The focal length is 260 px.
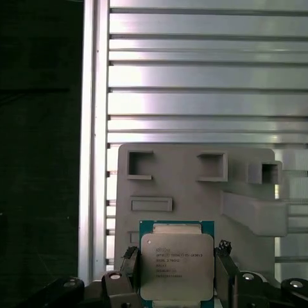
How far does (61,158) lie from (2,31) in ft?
2.259

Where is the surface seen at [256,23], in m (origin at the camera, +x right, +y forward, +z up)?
(0.152, 0.371, 0.194)

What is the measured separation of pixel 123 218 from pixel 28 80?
1.134m

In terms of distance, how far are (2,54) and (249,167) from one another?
4.411 feet

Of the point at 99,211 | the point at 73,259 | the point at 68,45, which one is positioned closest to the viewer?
the point at 99,211

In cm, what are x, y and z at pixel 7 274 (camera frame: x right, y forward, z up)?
(-67.2, 116.4, -55.2)

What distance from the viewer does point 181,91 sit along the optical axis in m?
0.365

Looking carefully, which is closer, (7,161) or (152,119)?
(152,119)

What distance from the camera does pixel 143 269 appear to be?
14.6 cm

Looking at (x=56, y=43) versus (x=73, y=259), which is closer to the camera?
(x=73, y=259)

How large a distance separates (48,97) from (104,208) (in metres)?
1.031

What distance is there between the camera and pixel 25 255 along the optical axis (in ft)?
3.835

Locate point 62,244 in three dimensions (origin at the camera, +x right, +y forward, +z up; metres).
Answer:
(-0.419, 1.168, -0.414)

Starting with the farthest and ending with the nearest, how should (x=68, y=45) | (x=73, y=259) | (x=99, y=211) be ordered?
(x=68, y=45), (x=73, y=259), (x=99, y=211)

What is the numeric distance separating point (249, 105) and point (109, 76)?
0.676 feet

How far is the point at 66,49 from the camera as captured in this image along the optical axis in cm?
123.7

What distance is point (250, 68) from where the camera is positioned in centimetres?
36.6

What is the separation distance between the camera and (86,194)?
35.3cm

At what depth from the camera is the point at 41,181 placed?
1.195 metres

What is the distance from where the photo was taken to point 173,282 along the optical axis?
0.144 metres

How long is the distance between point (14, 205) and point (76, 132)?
17.45 inches

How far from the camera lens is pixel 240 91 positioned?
36.5 centimetres

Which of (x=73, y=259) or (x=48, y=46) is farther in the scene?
(x=48, y=46)
